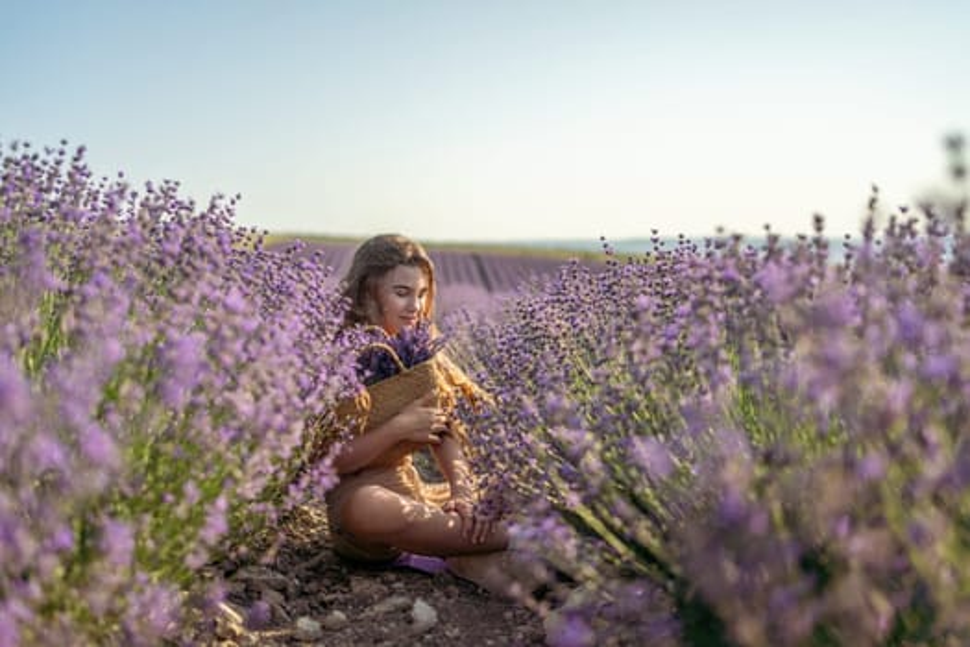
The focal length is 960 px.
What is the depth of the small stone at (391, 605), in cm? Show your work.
Edge pixels: (366, 612), (410, 599)
Physical span ≈ 13.0 cm
Span in the image = √((410 - 366)² + (612 - 599)²) = 46 px
Depth = focal length × physical span / span in the image = 960 × 13.0 / 46 = 271.3 cm
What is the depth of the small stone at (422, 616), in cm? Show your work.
Edge pixels: (421, 598), (421, 631)
Physical span ≈ 8.7 cm
Span in the image = 631 - 598 = 33 px
Depth = focal length × physical span / span in the image = 960 × 8.7 / 33 = 253.1 cm
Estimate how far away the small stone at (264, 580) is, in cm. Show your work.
Edge pixels: (235, 572), (289, 584)
Physical span ≈ 15.7 cm
Span in the image = √((289 - 235)² + (584 - 572)²) = 55 px
Depth = focal length × physical span / span in the image = 960 × 15.7 / 55 = 274.0 cm
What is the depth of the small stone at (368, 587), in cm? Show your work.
Edge pixels: (349, 585), (388, 591)
Physical span ≈ 11.7 cm
Span in the image = √((388 - 349)² + (591 - 585)²) = 39 px
Depth = focal length × physical span / span in the image = 960 × 11.7 / 39 = 288.0 cm
